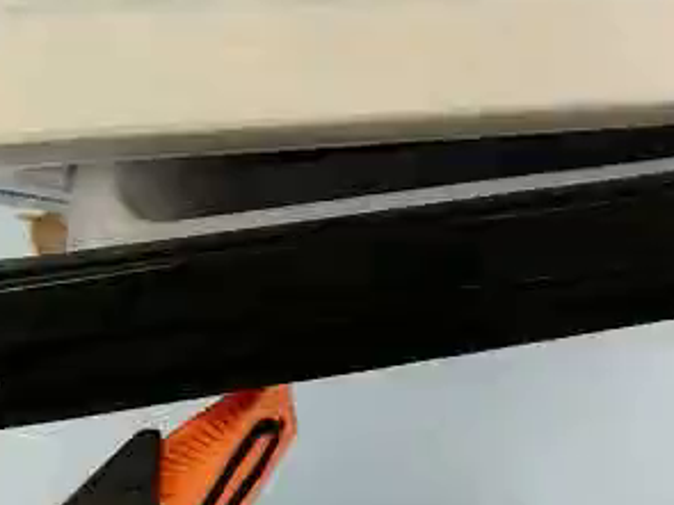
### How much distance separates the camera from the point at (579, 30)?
I'd estimate 0.123m.

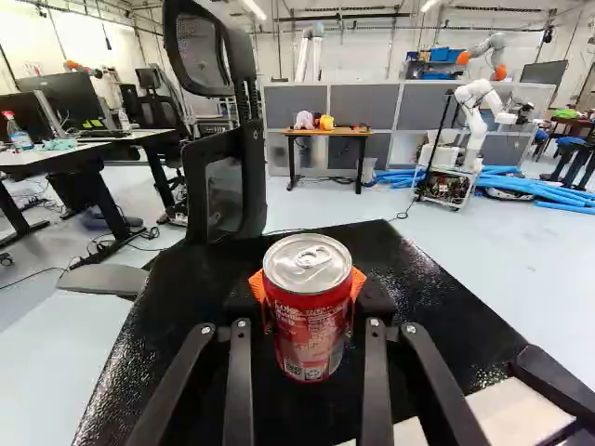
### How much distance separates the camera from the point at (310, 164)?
I'd estimate 3.307m.

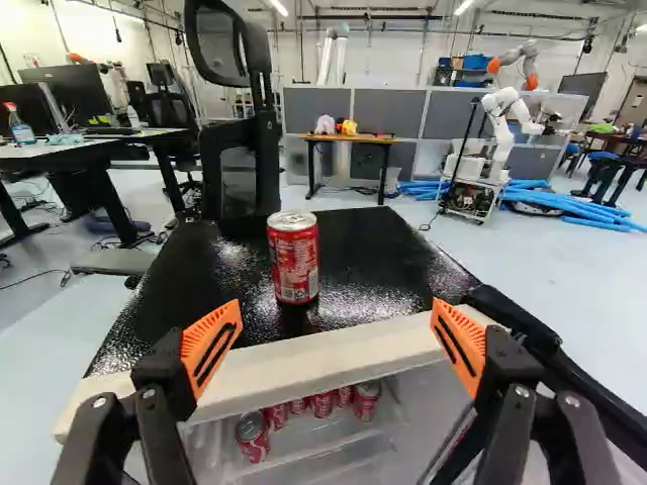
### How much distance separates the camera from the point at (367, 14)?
I'd estimate 5.575m.

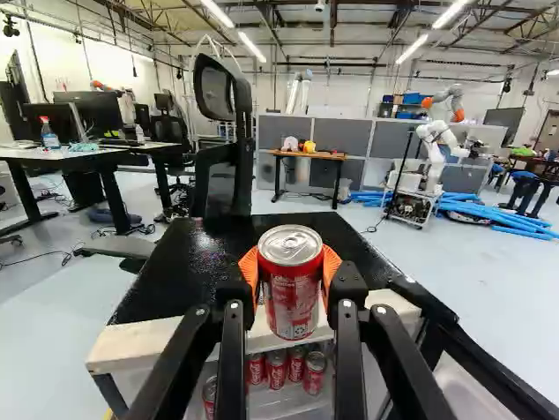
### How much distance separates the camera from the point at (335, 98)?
I'd estimate 6.539m.

